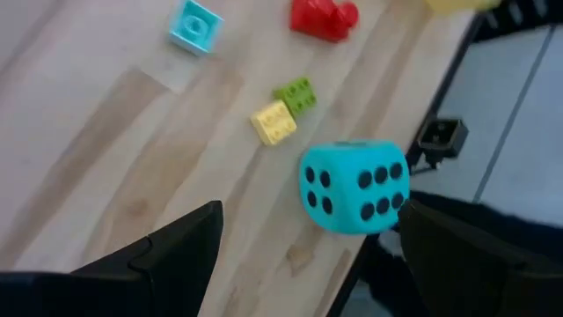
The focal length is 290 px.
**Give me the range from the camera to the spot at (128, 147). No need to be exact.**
~9 inches.

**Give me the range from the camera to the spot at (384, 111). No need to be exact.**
~14 inches.

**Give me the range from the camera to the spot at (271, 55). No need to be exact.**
~11 inches.

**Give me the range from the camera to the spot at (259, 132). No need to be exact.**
~11 inches.

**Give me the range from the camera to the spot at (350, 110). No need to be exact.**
~13 inches.

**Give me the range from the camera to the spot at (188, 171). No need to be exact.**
~10 inches.

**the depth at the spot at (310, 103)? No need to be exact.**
~11 inches.

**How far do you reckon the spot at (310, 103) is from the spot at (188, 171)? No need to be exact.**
~5 inches.

